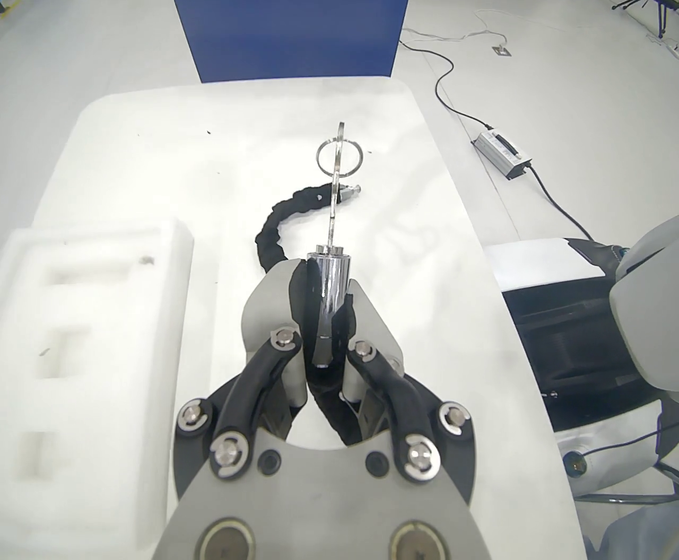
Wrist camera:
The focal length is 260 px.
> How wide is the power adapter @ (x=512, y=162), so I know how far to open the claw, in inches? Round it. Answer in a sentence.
The power adapter @ (x=512, y=162) is approximately 6 inches in width.
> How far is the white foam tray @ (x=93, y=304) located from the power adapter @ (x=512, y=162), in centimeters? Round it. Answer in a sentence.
The estimated distance from the power adapter @ (x=512, y=162) to the white foam tray @ (x=93, y=304) is 155 centimeters.
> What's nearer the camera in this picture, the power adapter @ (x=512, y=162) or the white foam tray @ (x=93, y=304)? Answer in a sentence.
Measured from the camera, the closer of the power adapter @ (x=512, y=162) and the white foam tray @ (x=93, y=304) is the white foam tray.
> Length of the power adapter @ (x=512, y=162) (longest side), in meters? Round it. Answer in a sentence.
End to end, the power adapter @ (x=512, y=162) spans about 0.29 meters.
